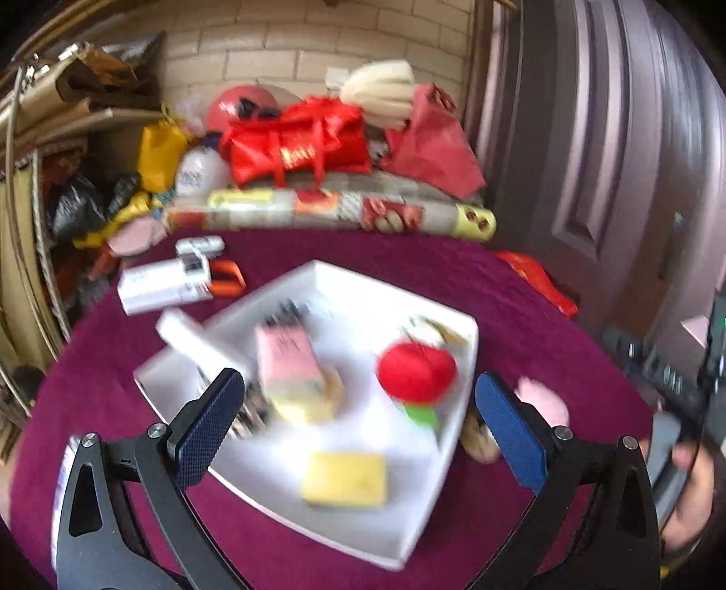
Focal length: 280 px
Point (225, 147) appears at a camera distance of 622mm.
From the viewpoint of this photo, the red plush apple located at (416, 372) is 211mm away.
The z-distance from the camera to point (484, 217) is 719mm.
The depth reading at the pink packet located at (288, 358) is 222mm.
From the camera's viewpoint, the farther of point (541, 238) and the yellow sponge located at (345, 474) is point (541, 238).
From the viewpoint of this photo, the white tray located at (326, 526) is 148mm away.
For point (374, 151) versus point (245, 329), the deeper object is point (374, 151).
